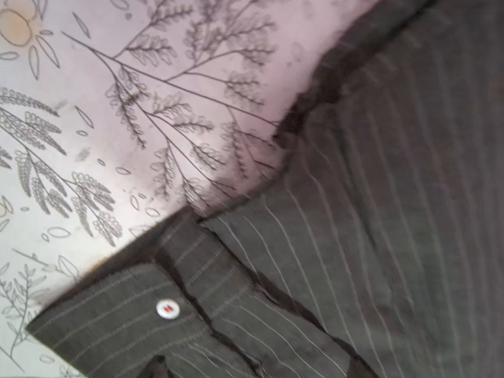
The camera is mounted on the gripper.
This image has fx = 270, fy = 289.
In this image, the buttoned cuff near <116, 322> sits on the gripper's left.
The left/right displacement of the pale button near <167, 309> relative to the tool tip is 44mm left.
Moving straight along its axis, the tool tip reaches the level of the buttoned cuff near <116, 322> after 38mm.
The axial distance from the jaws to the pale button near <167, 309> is 41mm.
